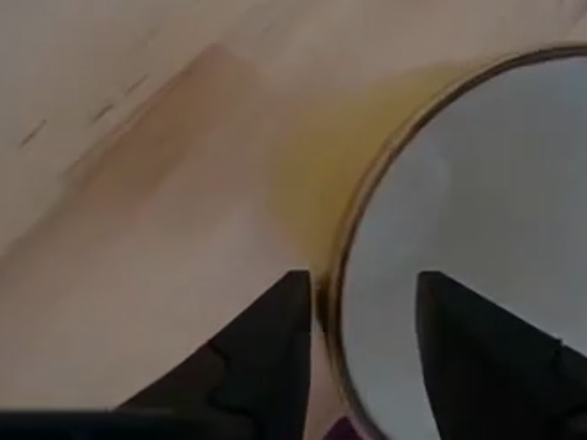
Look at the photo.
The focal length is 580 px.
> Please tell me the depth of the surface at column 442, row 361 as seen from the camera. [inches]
Approximately 3.4 in.
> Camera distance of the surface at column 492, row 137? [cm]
Approximately 11.6 cm.
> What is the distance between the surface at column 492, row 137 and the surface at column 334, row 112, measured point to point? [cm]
Approximately 11.1 cm.
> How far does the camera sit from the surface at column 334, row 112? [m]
Approximately 0.222 m.
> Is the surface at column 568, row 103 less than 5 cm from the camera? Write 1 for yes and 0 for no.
0
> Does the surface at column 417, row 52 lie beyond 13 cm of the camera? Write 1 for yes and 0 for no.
1
